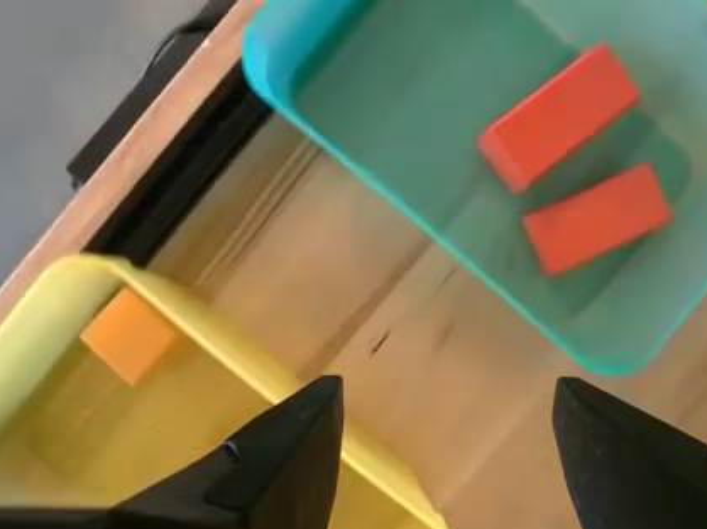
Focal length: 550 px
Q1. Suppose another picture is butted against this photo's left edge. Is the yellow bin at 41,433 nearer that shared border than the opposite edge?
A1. yes

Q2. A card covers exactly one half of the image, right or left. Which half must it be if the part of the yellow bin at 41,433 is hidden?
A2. left

